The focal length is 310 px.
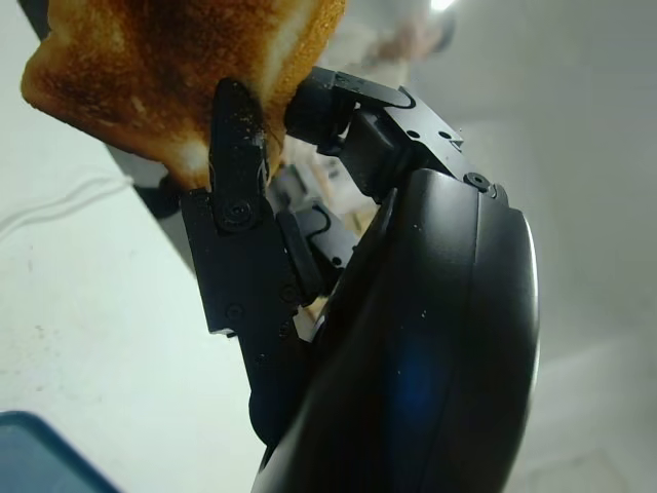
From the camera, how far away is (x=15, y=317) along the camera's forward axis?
26.4 cm

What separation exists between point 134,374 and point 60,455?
0.373 feet

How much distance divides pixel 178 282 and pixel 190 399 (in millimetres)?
171

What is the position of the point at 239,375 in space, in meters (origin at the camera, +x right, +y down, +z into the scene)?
(-0.142, 0.245, 0.563)

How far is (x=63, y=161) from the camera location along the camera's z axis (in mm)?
378

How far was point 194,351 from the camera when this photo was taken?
475 millimetres

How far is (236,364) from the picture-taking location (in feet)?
1.86

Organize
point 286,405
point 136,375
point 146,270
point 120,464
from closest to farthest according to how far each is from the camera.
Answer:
1. point 286,405
2. point 120,464
3. point 136,375
4. point 146,270

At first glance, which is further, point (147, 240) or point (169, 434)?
point (147, 240)

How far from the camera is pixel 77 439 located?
0.27 m

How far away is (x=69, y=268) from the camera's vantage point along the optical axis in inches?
12.95

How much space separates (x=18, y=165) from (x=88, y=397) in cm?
25.3

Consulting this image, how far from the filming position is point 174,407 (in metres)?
0.39

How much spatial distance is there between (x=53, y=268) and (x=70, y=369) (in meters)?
0.10

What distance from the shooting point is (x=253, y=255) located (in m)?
0.08

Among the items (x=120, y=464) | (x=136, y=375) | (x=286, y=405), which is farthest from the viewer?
(x=136, y=375)

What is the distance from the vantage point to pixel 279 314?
0.07m

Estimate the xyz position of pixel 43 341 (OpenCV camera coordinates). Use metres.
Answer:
(-0.250, 0.091, 0.277)

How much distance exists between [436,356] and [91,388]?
370 millimetres

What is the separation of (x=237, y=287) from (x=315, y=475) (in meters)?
0.04

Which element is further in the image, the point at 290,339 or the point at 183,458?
the point at 183,458

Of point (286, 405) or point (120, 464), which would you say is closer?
point (286, 405)

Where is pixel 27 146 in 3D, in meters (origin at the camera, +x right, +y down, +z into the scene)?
(-0.326, -0.107, 0.339)
